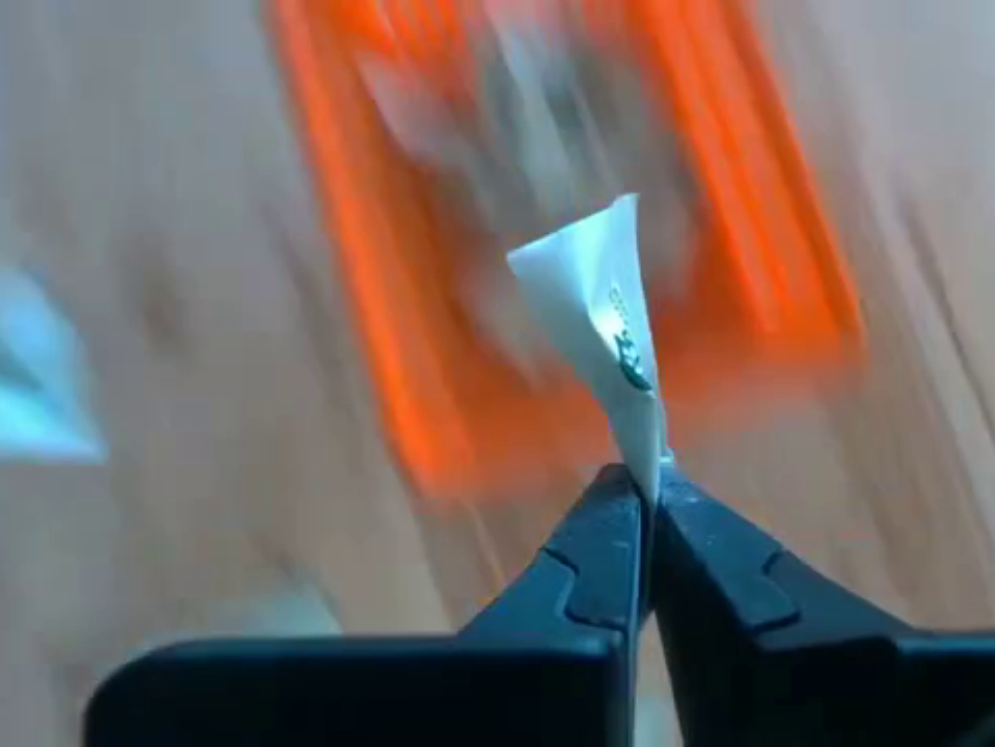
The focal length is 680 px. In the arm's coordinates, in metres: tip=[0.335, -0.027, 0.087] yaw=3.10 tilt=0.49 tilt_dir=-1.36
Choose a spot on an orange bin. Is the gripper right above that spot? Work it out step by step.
Orange bin: pixel (765, 324)
Going straight down, the gripper lands at: (662, 474)
Offset right in the image ≈ 0.032 m
Offset up in the image ≈ 0.045 m
Image right, in the arm's axes = (cos(yaw), sin(yaw)) = (cos(3.10), sin(3.10)) = (-0.999, 0.042)
Image up, in the arm's axes = (-sin(yaw), cos(yaw)) = (-0.042, -0.999)
Move = offset right * image right + offset up * image up = 0.032 * (-0.999, 0.042) + 0.045 * (-0.042, -0.999) = (-0.034, -0.044) m
New position = tip + move = (0.335, -0.027) + (-0.034, -0.044) = (0.301, -0.071) m
Distance to move = sqrt((-0.034)^2 + (-0.044)^2) = 0.056 m
Lined up (within 0.02 m)? 0.056 >= 0.02, so no
